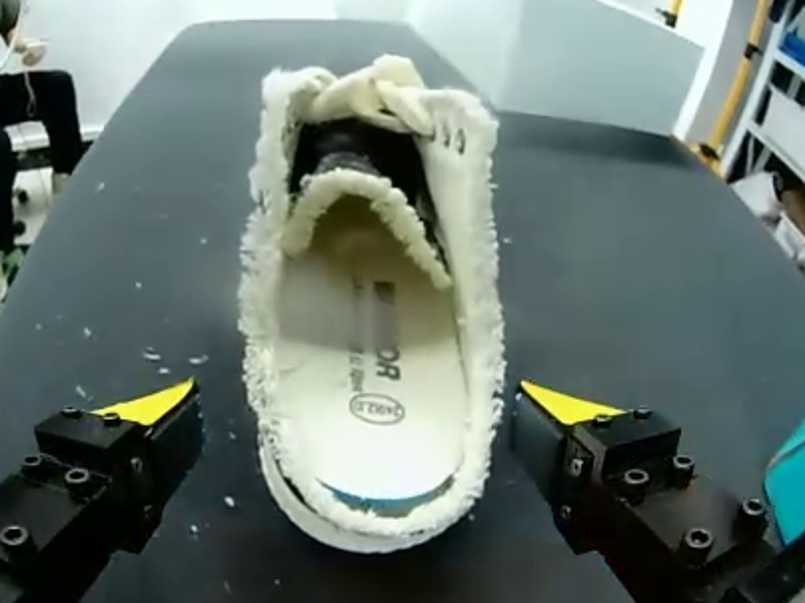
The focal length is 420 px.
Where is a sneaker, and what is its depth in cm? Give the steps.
Location: (366, 358)
Opposite edges: (240, 308), (497, 300)
Apparent size = sqrt((497 - 240)^2 + (308 - 300)^2) = 257 px
Actual size: about 8.1 cm
Depth = focal length * actual size / apparent size = 420 * 8.1 / 257 = 13.2 cm
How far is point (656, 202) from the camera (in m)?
0.31
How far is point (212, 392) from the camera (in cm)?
15.3
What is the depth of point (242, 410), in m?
0.15
